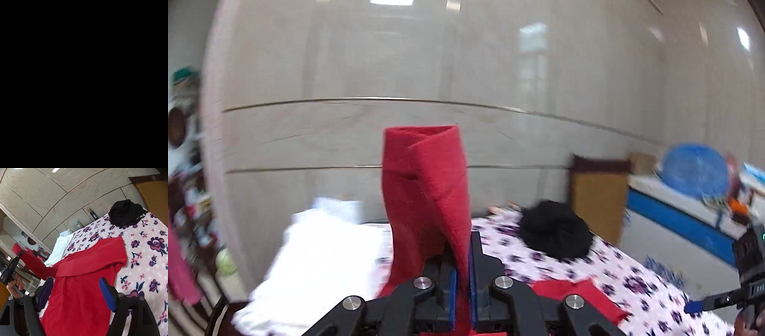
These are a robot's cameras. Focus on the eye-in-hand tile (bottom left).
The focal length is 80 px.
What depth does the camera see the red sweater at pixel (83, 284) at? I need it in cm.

Somewhere near 27.9 centimetres.

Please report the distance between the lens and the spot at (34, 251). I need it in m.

Estimated at 1.118 metres.

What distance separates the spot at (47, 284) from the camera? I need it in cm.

I'd say 8.9 centimetres.

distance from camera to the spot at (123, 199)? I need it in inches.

It's roughly 20.1 inches from the lens.

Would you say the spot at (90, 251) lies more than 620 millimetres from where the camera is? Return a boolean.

False

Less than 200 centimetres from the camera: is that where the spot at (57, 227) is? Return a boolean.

True

